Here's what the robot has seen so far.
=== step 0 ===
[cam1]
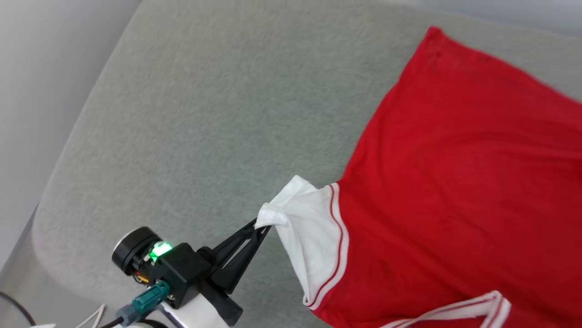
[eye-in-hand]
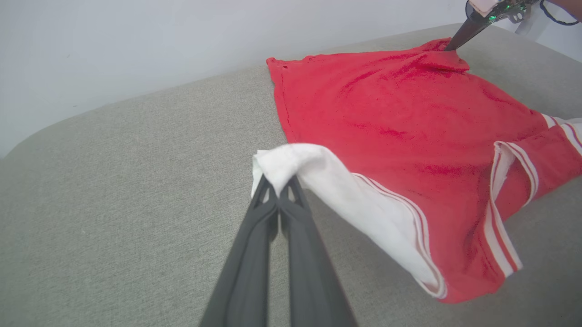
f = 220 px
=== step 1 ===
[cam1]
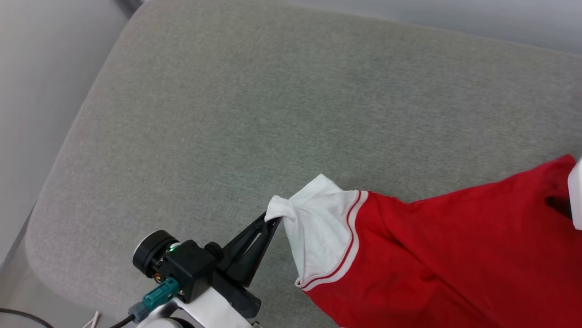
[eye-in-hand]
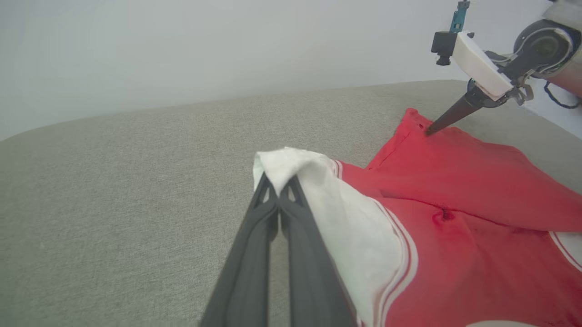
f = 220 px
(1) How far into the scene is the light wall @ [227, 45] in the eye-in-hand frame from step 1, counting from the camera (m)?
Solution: 0.523
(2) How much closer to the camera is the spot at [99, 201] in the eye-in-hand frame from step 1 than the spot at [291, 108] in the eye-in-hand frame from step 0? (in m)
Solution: 0.086
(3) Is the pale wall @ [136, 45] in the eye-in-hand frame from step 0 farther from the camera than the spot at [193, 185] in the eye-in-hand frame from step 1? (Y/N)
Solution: Y
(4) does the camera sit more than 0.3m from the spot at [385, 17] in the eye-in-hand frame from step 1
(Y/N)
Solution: Y
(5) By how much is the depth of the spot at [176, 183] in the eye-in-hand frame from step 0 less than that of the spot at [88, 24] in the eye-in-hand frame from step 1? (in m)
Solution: 0.163
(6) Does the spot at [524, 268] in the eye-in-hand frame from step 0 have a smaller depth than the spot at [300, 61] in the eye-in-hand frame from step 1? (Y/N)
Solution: Y
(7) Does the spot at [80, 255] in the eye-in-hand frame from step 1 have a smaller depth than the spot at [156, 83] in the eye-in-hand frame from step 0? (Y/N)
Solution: Y
